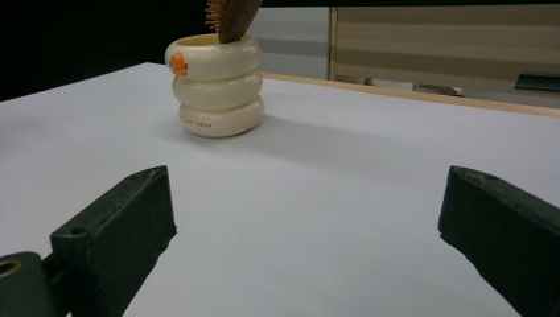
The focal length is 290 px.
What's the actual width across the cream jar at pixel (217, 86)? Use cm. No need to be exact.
That'd be about 10 cm.

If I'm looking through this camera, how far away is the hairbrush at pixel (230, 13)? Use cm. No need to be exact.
Estimated at 26 cm.

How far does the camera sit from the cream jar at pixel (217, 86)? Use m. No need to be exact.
It's about 0.29 m away.

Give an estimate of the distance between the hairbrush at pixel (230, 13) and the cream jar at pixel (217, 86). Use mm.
About 69 mm, straight-line.

